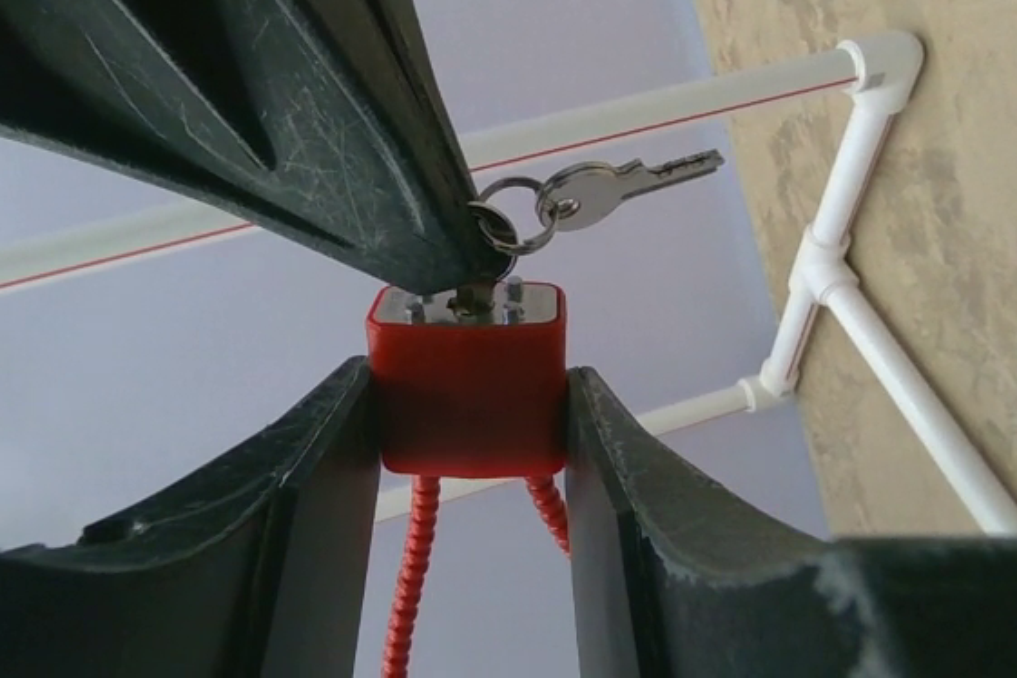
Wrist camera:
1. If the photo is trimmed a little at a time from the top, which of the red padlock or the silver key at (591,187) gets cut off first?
The silver key
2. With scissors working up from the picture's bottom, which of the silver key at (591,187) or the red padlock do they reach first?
The red padlock
